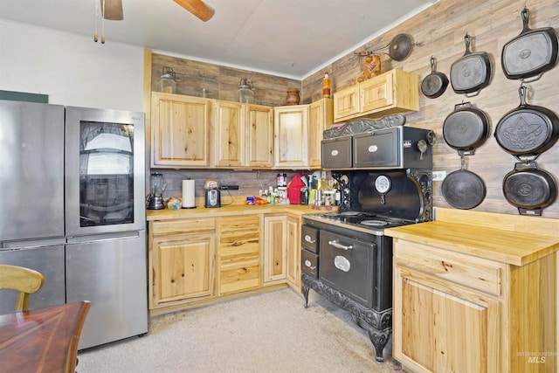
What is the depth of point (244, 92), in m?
3.318
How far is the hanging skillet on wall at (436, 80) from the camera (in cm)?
215.6
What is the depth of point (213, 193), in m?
3.100
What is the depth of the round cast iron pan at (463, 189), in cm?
195.8
